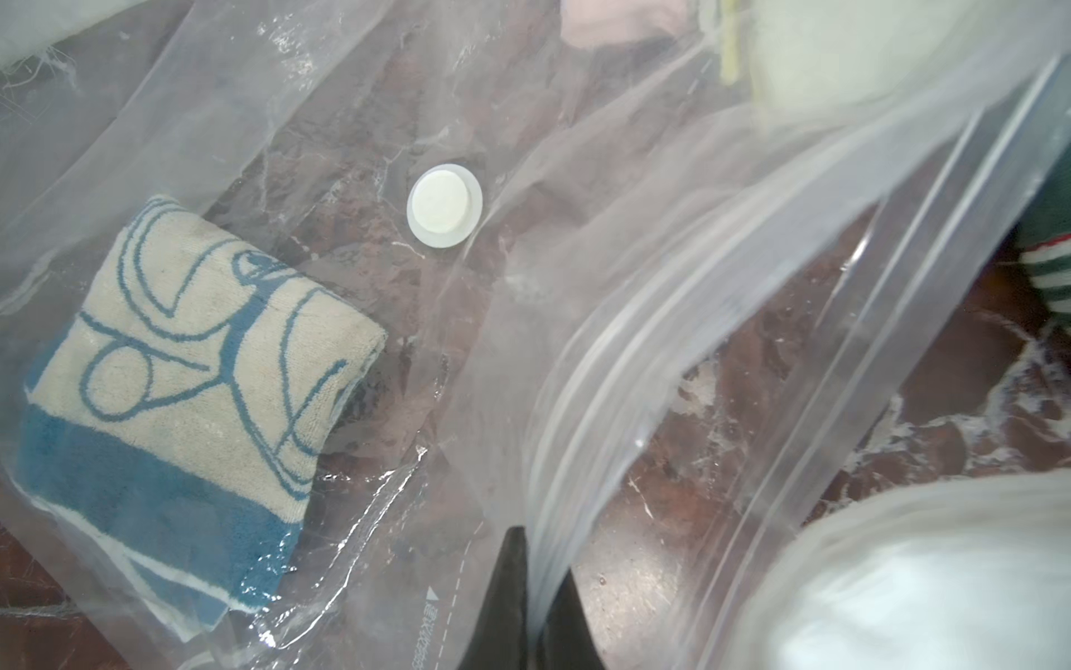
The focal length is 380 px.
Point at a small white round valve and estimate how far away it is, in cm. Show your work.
Pixel: (444, 207)
Endpoints: (444, 164), (444, 247)
Apparent size = 247 - 164 = 83 px
True size ~ 5.9 cm
Depth = focal length * true size / apparent size = 380 * 5.9 / 83 = 27.0 cm
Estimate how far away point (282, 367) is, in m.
0.218
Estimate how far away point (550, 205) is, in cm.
26.7
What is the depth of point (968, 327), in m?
0.240
